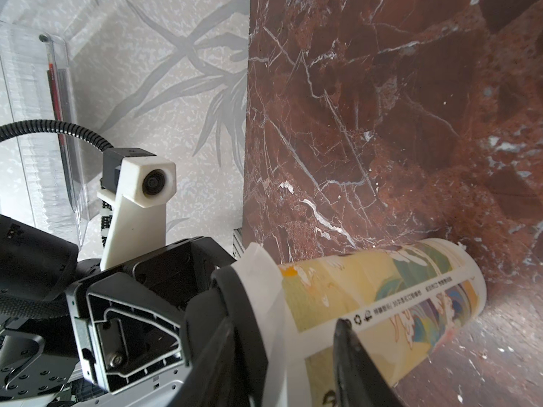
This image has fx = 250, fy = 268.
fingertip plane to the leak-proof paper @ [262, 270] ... 0.023 meters
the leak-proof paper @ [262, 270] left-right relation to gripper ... Left
